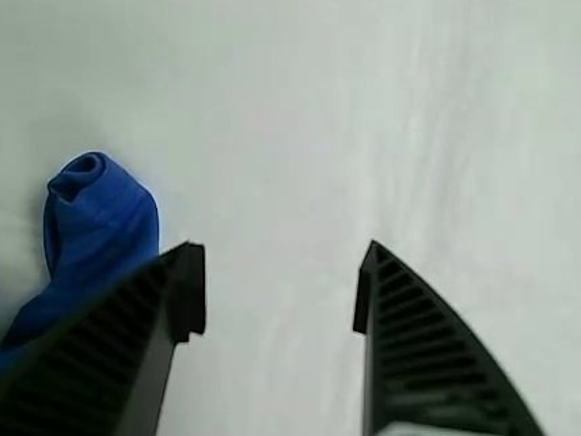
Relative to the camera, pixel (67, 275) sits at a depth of 21.3cm.
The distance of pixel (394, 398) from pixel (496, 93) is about 15.6cm.
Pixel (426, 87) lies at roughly 21.9cm from the camera.
